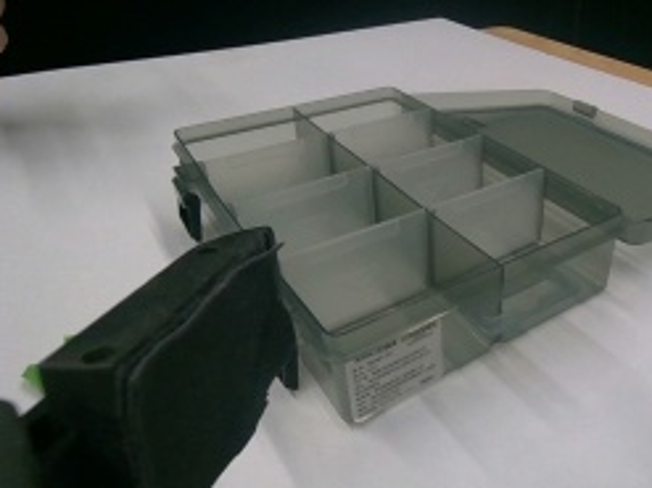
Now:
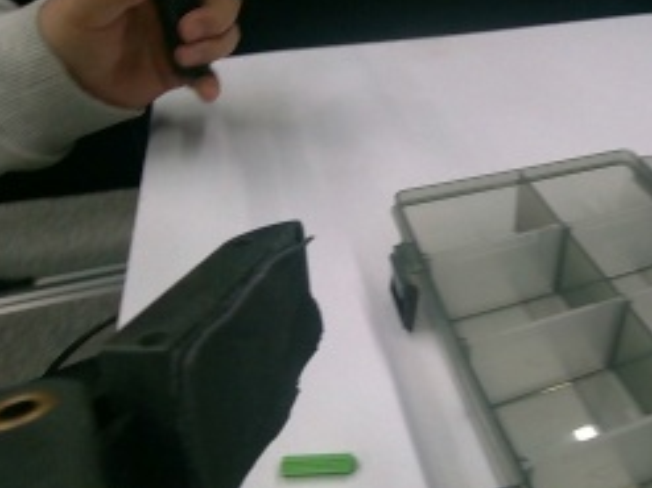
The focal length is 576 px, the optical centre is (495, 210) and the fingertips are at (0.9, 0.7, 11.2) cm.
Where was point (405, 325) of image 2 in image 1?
[192, 234]
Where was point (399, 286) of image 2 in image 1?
[182, 201]
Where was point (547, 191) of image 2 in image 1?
[324, 124]
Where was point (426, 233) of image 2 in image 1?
[209, 161]
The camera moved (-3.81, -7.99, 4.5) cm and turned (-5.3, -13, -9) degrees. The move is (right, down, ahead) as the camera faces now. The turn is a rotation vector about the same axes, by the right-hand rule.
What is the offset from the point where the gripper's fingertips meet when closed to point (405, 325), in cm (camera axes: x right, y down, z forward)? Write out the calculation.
Match in image 1: (192, 234)
Lens distortion: small
Without the rotation = (192, 234) rotated by (5.3, 13, 9) degrees = (346, 147)
Parallax in y = 147 − 325 = -178 px
Pixels from centre = 147 − 210 = -63 px
Depth = (focal length × move down − pixels from centre × move ahead) / parallax = (576 × (-7.99) − (-63) × 4.5) / (-178) = (-4602.24 − (-283.5)) / (-178) = -4318.74 / (-178) = 24.3 cm
Right of the camera = (x − centre x) × depth / focal length = (405 − 495) × 24.3 / 576 = -3.8 cm
Down from the camera = (y − centre y) × depth / focal length = (325 − 210) × 24.3 / 576 = 4.9 cm
From the fingertips = (right, down, depth) − fingertips = (-3.8, 4.9, 24.3) − (0.9, 0.7, 11.2) = (-4.7, 4.2, 13.1) cm
Would the fingertips close on that exact spot? no
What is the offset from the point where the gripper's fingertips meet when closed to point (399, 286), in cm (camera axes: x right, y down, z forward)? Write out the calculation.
Match in image 1: (182, 201)
Lens distortion: small
Without the rotation = (182, 201) rotated by (5.3, 13, 9) degrees = (341, 115)
Parallax in y = 115 − 286 = -171 px
Pixels from centre = 115 − 210 = -95 px
Depth = (focal length × move down − pixels from centre × move ahead) / parallax = (576 × (-7.99) − (-95) × 4.5) / (-171) = (-4602.24 − (-427.5)) / (-171) = -4174.74 / (-171) = 24.4 cm
Right of the camera = (x − centre x) × depth / focal length = (399 − 495) × 24.4 / 576 = -4.1 cm
Down from the camera = (y − centre y) × depth / focal length = (286 − 210) × 24.4 / 576 = 3.2 cm
From the fingertips = (right, down, depth) − fingertips = (-4.1, 3.2, 24.4) − (0.9, 0.7, 11.2) = (-5.0, 2.5, 13.2) cm
Would the fingertips close on that exact spot? no
